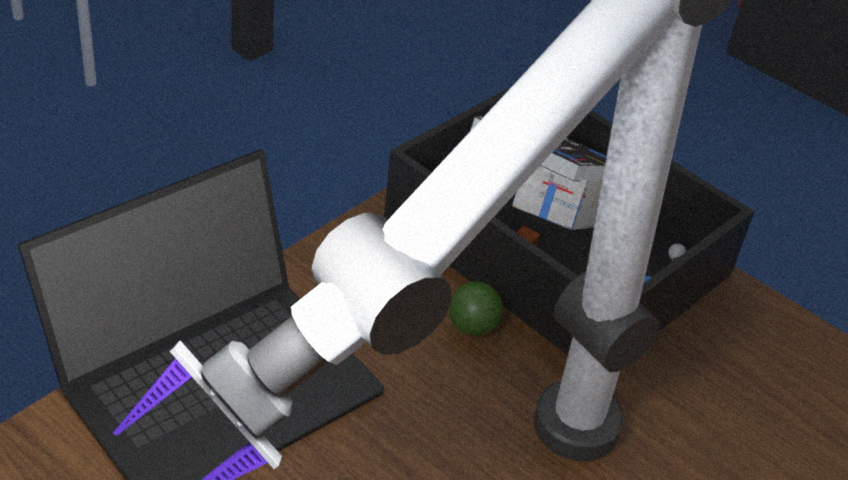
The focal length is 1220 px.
If I drew a straight line from the ball at (475, 308) to the spot at (59, 200), how long would it be, in m?
=> 1.60 meters
Which of the ball at (475, 308) and the spot at (769, 91) is at the greater distance from the camera?
=> the spot at (769, 91)
What depth would a depth sensor at the camera report for the laptop at (167, 293), in m?
=> 1.49 meters
For this image, determine the depth of the spot at (547, 454). Give it in m.
=> 1.46 meters
Say the depth of the spot at (59, 200). Give it in m.
=> 2.85 meters
Estimate the camera's range to the spot at (89, 196). Give it in m.
=> 2.87 meters
Looking at this photo, is the spot at (193, 101) or the spot at (101, 285) farther from where the picture was taken?
=> the spot at (193, 101)
